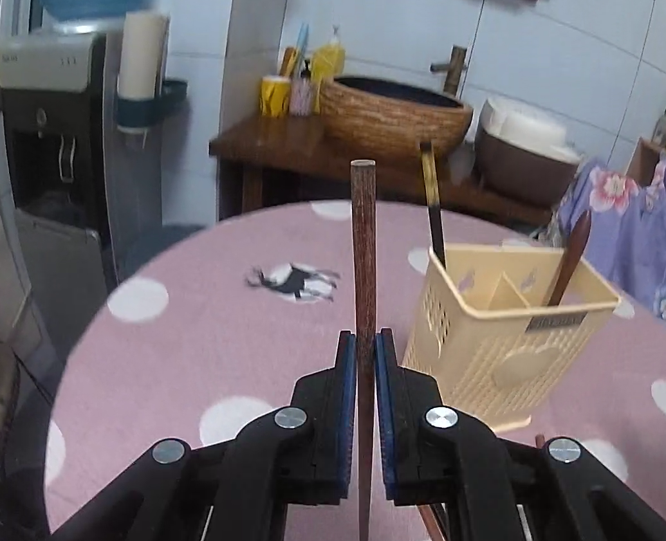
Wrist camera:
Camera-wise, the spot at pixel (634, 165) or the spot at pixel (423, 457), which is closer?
The spot at pixel (423, 457), it seems.
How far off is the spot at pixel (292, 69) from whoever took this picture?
Close to 1061 mm.
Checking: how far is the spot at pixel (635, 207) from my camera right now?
The depth is 712 mm.
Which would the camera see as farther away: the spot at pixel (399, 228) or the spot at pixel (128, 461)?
The spot at pixel (399, 228) is the more distant one.
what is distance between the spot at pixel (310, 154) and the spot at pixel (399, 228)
Approximately 326 mm.
